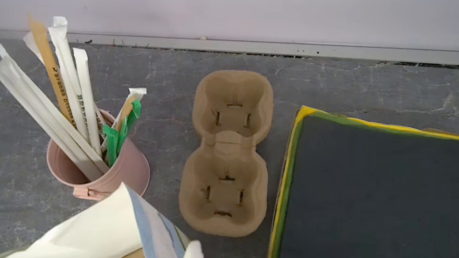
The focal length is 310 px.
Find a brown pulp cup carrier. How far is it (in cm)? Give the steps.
Pixel: (224, 173)
Endpoints: (220, 235), (231, 70)
Size in pixels = √((231 - 220)² + (235 - 70)²) = 165 px
Actual size ≈ 21.1 cm
Distance from the camera = focal length × actual size / size in pixels = 310 × 21.1 / 165 = 39.6 cm
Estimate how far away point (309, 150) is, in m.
0.38
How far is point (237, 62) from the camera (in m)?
0.51
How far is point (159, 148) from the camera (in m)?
0.48
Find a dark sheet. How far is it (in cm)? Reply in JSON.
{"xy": [385, 236], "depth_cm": 33.8}
